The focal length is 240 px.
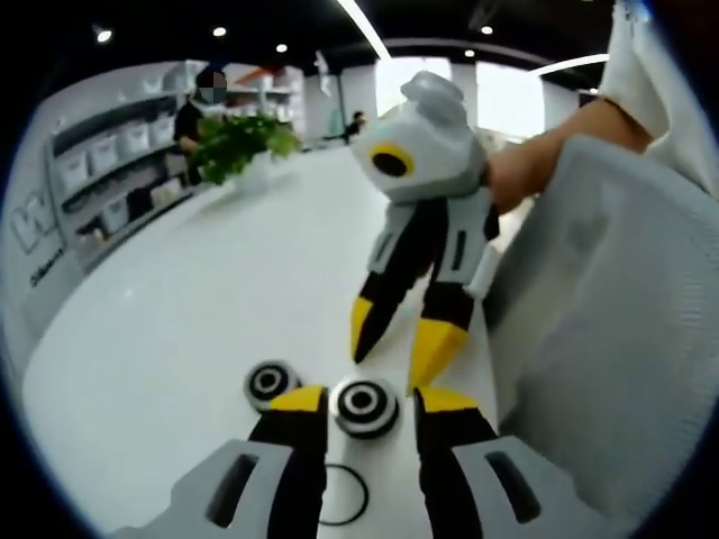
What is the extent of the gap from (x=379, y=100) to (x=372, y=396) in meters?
5.346

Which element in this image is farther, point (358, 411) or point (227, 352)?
point (227, 352)

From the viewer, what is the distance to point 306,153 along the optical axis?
152.1cm

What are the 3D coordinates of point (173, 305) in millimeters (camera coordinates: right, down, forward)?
(-269, 42, 253)

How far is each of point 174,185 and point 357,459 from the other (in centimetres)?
267.2

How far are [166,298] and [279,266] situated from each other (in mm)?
197

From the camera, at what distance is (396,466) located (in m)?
0.110

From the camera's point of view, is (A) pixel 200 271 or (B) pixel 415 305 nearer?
(B) pixel 415 305

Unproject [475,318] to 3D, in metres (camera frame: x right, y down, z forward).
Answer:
(0.101, 0.039, 0.201)

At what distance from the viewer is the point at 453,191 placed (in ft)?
0.461

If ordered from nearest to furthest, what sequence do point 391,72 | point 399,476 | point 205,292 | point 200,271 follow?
point 399,476 → point 205,292 → point 200,271 → point 391,72

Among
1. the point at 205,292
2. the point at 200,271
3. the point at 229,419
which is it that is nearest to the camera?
the point at 229,419

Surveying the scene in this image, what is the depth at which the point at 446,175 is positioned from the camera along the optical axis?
126 mm

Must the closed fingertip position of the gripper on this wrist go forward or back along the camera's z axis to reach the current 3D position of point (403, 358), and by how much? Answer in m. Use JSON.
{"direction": "forward", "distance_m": 0.062}

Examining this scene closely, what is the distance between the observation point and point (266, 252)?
0.341 metres

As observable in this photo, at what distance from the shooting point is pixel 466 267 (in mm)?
127

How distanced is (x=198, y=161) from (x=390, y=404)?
0.823 m

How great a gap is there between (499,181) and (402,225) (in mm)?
105

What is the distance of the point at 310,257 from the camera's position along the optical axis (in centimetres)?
31.3

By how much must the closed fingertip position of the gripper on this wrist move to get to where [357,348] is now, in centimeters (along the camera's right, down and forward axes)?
(-0.9, -0.5, 5.4)

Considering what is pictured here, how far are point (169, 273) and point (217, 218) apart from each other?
258 millimetres

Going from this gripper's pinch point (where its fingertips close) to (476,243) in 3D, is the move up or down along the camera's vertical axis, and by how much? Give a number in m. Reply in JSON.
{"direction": "up", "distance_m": 0.078}

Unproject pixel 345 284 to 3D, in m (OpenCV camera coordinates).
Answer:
(-0.022, 0.009, 0.259)

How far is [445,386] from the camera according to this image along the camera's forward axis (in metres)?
0.153

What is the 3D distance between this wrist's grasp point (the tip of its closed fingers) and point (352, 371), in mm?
60

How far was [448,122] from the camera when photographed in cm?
11.4
